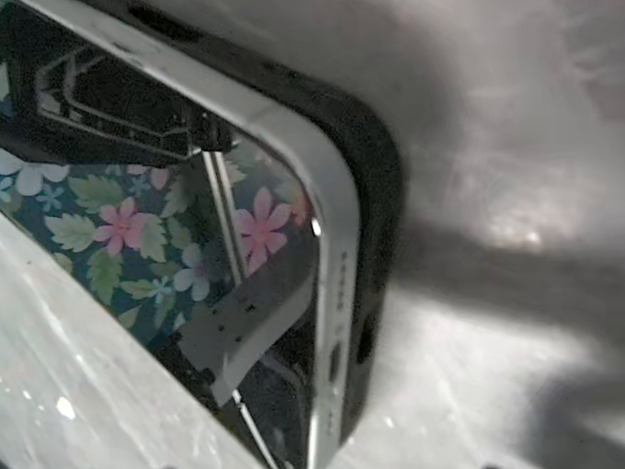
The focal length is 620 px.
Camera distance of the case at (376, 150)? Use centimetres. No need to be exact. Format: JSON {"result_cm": 9}
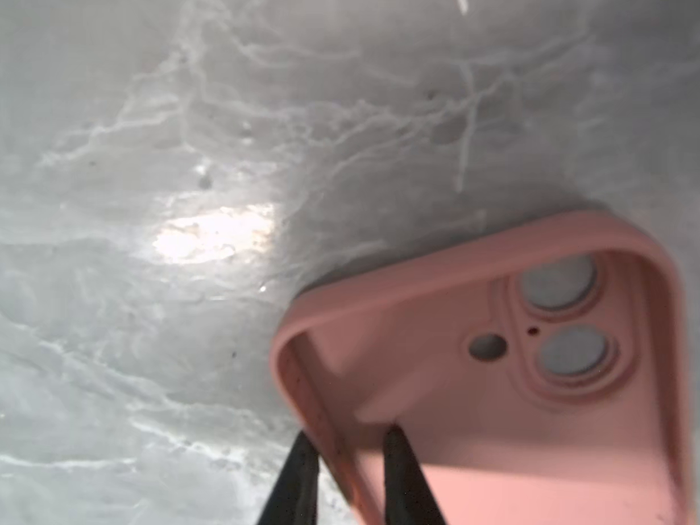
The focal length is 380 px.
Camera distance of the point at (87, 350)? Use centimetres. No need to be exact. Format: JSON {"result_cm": 9}
